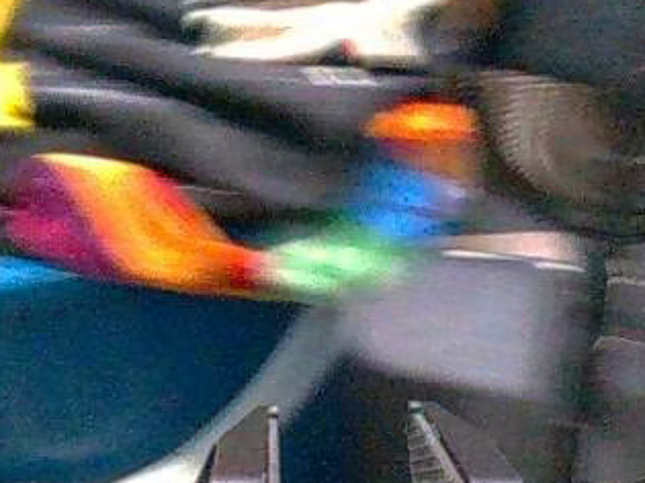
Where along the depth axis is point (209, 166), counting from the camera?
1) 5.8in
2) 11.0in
2) 11.0in
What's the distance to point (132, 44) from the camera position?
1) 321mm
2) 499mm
1) 321mm
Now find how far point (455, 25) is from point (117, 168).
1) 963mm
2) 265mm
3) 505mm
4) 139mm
4) 139mm
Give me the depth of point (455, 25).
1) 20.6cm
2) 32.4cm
2) 32.4cm
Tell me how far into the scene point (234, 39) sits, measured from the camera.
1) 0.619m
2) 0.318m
2) 0.318m
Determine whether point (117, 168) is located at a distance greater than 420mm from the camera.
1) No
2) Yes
1) No
